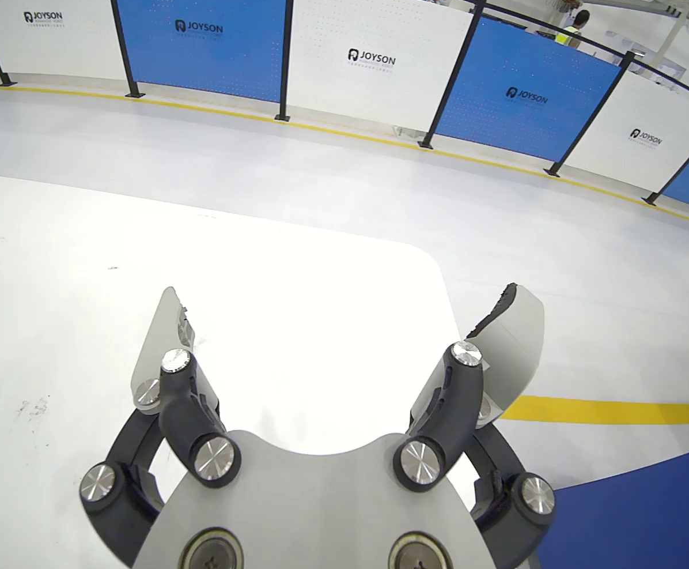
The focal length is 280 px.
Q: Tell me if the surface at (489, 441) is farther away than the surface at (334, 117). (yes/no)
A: no
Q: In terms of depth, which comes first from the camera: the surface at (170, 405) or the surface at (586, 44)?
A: the surface at (170, 405)
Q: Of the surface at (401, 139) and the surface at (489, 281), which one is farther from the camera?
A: the surface at (401, 139)
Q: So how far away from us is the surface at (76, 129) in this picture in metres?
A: approx. 1.71 m
